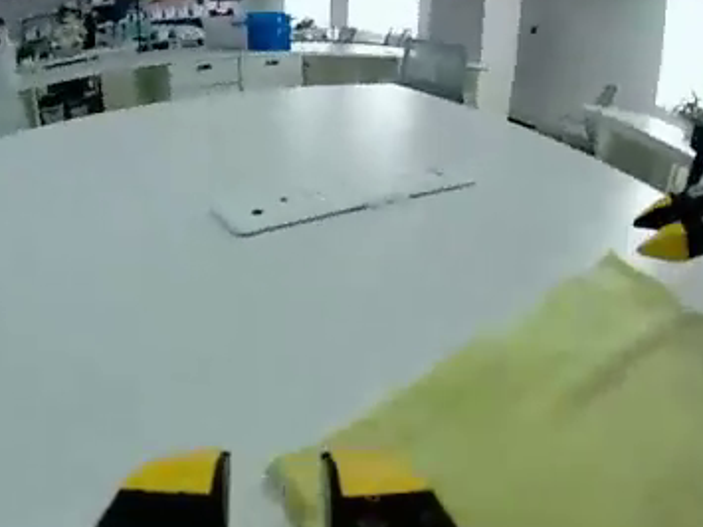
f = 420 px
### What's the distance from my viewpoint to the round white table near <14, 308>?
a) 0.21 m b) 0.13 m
a

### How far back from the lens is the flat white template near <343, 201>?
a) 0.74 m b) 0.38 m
b

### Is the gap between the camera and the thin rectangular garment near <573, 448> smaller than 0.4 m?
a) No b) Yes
b

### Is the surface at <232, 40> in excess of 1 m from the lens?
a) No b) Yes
b

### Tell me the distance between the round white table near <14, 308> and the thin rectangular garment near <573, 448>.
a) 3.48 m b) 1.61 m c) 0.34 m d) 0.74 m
c

